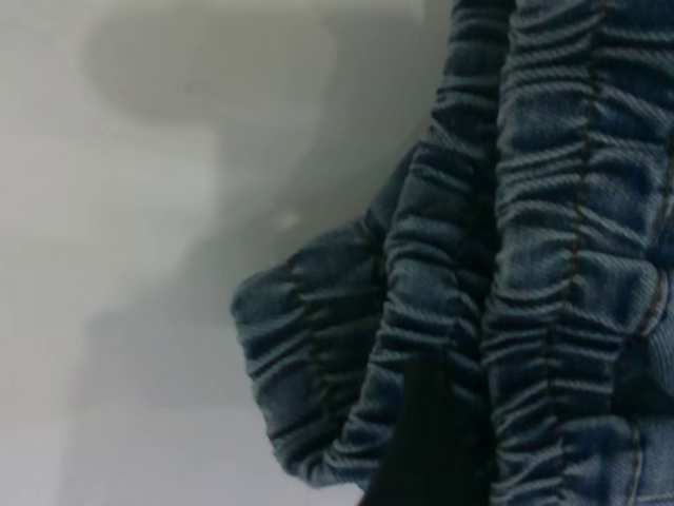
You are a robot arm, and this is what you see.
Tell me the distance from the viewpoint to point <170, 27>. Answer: around 17.0 centimeters
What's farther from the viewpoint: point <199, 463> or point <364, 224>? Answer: point <199, 463>
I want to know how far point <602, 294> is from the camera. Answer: around 11.9 centimeters
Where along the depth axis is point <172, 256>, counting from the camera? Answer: around 18.0 centimeters
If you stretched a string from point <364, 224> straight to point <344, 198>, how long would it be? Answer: around 2.8 centimeters
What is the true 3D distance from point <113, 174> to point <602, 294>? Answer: around 12.5 centimeters
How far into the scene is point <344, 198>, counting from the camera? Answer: around 18.5 centimeters
